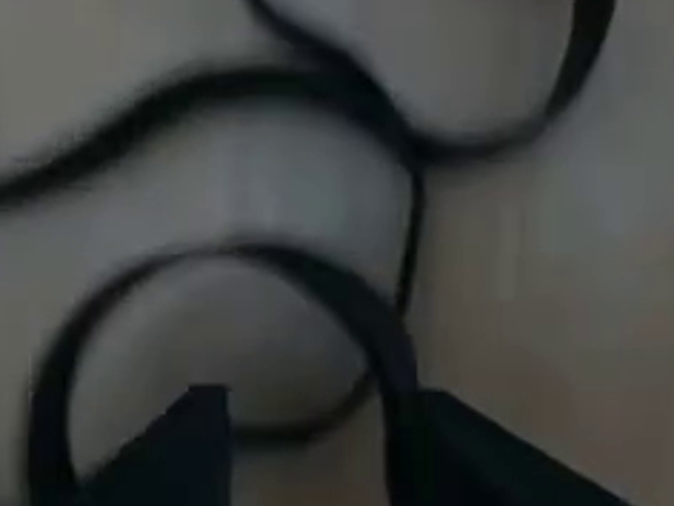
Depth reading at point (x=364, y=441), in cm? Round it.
14
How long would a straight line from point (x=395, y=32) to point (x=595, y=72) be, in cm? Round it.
3
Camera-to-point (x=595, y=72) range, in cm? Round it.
14
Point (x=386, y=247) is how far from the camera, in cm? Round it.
14
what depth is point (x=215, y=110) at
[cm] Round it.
14
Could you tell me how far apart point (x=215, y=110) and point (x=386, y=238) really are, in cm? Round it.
3
